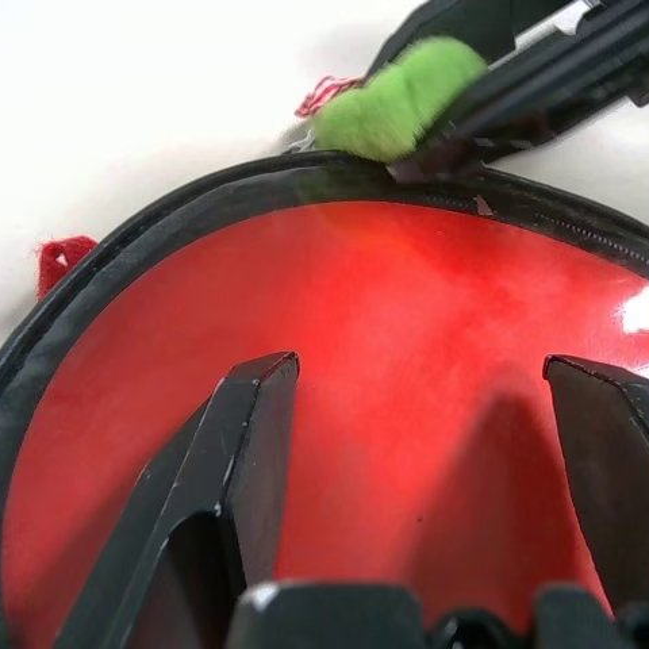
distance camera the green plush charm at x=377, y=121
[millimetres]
123 mm.

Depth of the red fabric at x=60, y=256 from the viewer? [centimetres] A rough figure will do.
12 cm.

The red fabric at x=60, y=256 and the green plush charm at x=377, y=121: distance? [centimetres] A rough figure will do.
8 cm.

